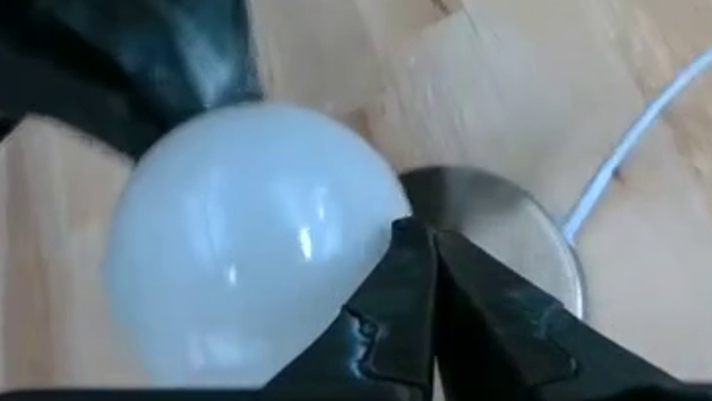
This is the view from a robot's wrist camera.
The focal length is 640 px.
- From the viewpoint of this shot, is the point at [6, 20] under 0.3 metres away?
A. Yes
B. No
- A.
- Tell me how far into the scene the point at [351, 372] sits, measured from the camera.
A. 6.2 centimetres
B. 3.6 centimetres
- A.
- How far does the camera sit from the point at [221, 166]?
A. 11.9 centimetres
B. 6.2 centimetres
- A.
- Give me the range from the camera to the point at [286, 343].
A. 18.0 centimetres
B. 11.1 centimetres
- B.
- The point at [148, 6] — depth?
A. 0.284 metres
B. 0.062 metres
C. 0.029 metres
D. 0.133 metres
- D.
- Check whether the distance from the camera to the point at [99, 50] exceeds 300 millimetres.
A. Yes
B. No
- B.
